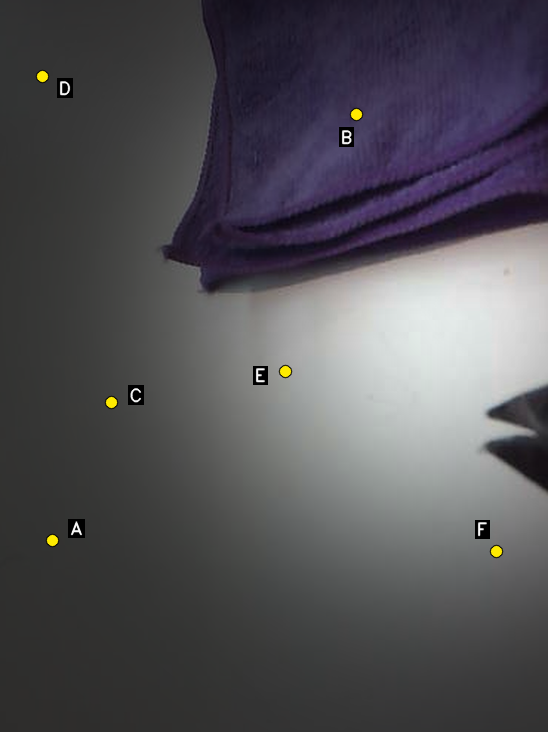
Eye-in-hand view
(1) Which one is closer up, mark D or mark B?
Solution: I'd say mark B.
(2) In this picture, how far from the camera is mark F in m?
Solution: Looks like 0.173 m.
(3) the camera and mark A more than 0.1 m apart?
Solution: yes
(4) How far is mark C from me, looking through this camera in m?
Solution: I'd say 0.289 m.
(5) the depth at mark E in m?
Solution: It's roughly 0.232 m from the lens.
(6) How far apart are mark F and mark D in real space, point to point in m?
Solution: About 0.385 m apart.
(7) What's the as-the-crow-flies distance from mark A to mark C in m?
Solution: I get 0.066 m.
